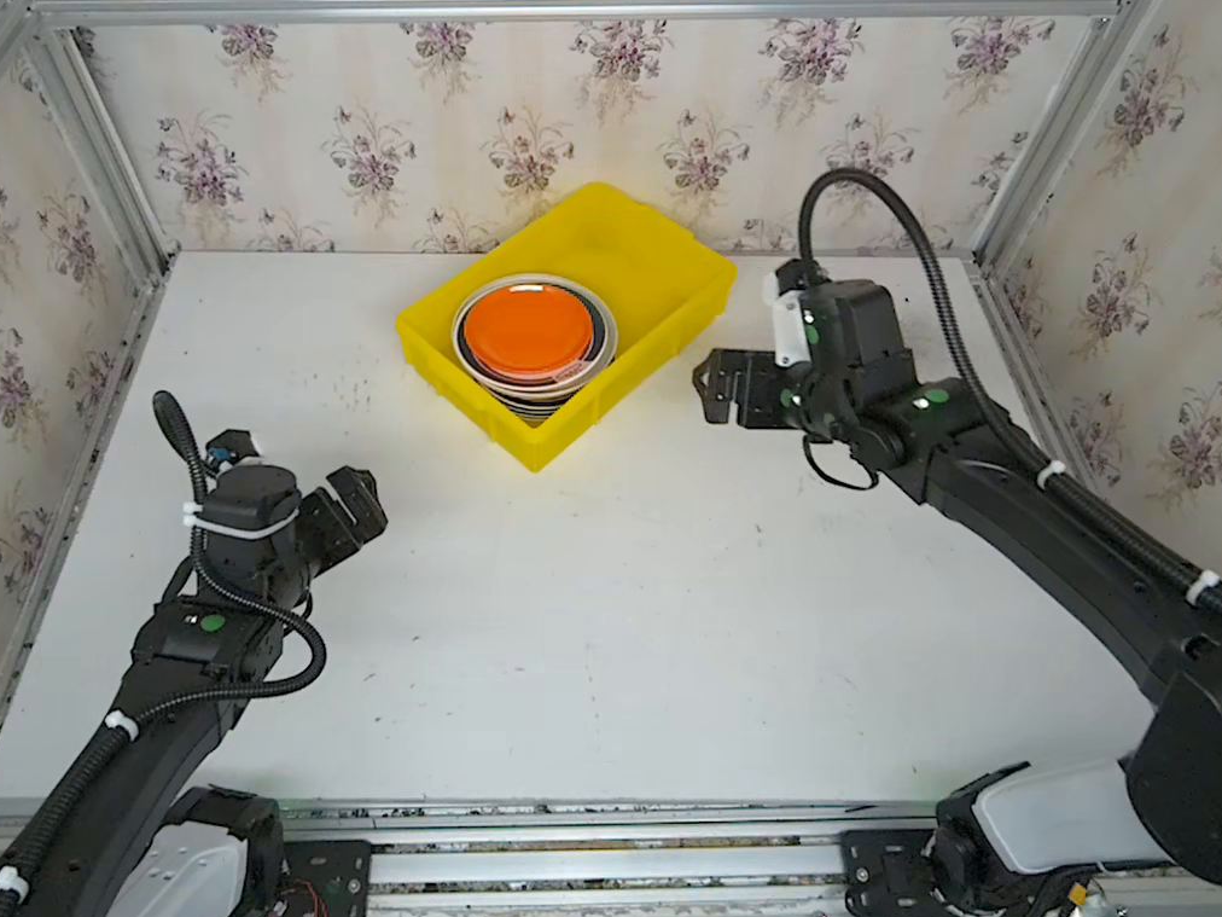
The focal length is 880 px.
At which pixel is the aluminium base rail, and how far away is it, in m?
(495, 905), 0.738 m
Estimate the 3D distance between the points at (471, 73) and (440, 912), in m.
0.891
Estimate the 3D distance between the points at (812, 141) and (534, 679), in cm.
76.8
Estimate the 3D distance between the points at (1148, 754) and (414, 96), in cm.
97.5
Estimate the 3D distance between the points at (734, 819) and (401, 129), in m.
0.876
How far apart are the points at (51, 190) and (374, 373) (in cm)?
43.4
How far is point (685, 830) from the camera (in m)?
0.777
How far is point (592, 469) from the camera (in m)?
1.021
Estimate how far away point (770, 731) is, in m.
0.836
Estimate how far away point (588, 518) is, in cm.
98.1
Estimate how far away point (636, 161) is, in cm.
118.9
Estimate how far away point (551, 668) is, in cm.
87.0
